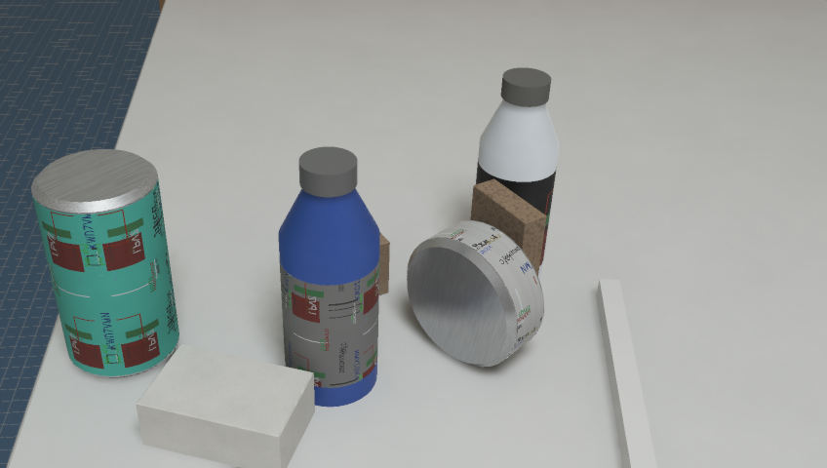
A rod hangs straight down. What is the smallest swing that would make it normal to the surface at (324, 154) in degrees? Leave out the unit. 0
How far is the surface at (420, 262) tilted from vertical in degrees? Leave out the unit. 0
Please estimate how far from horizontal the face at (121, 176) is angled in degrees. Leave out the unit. 0
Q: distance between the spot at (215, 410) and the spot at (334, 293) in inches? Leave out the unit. 3
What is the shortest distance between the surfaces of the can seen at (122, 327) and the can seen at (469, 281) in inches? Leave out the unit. 6
